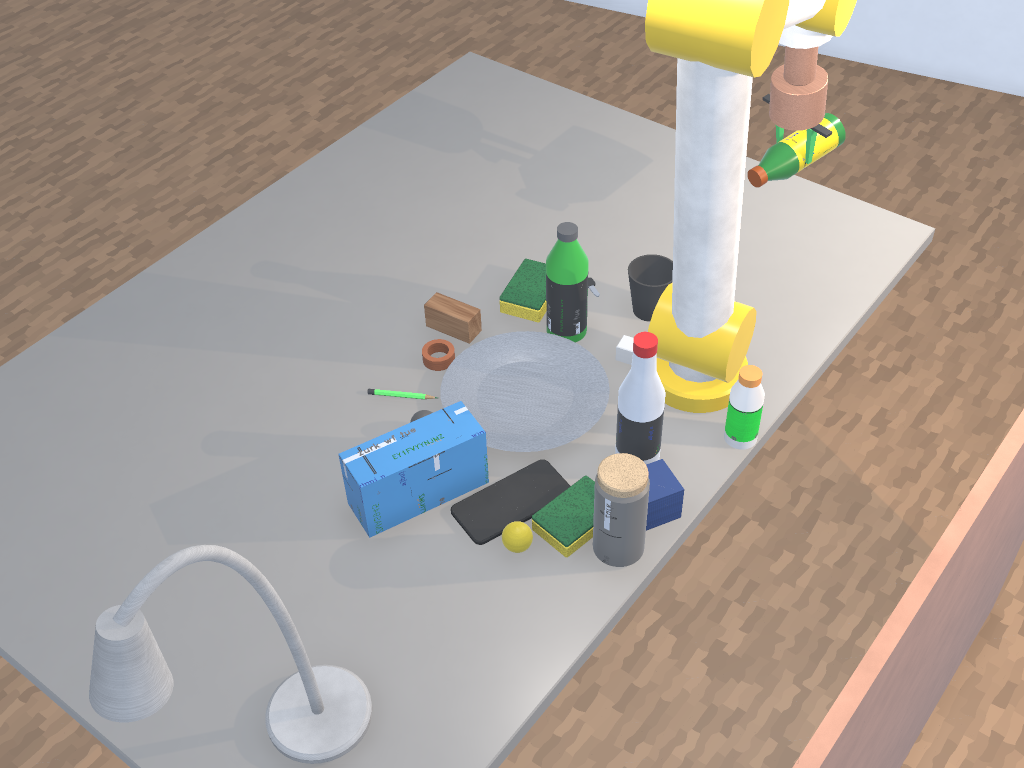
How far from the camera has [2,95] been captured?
3.92 m

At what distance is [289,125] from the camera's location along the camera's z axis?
3748 millimetres

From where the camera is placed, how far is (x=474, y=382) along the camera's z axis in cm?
174.2

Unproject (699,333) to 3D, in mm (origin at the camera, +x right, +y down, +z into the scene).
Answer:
(253, -68, 1618)

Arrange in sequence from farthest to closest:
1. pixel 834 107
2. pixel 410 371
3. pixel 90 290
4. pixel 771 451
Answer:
pixel 834 107
pixel 90 290
pixel 771 451
pixel 410 371

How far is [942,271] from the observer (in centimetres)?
317.2

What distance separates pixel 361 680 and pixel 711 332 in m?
0.65

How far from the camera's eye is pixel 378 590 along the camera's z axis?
4.914ft

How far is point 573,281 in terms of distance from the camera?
1718 mm

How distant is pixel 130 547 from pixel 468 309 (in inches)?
23.22

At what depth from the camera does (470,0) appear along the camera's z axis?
14.058 feet

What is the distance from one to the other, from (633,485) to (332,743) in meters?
0.45

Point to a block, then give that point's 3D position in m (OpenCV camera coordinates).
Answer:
(453,317), at (-0.087, -0.099, 1.788)

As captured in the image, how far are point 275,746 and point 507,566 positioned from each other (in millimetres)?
359

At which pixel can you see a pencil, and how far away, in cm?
[399,394], 172.9 cm

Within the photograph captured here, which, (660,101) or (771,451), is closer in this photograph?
(771,451)

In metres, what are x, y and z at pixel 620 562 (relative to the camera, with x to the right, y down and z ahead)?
(0.136, 0.223, 1.499)

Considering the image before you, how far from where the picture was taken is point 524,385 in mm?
1739
